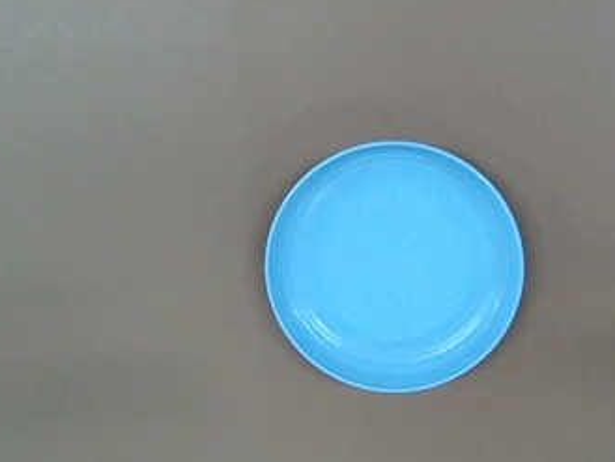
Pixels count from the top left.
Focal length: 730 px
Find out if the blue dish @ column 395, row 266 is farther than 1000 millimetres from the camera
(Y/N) N.
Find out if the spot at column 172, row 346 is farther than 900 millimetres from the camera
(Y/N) N.
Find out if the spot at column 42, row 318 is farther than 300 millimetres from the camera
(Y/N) Y.
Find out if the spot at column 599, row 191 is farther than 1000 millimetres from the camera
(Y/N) N.
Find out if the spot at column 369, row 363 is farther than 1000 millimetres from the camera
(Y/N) N.
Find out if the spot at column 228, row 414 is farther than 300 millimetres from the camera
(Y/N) Y.
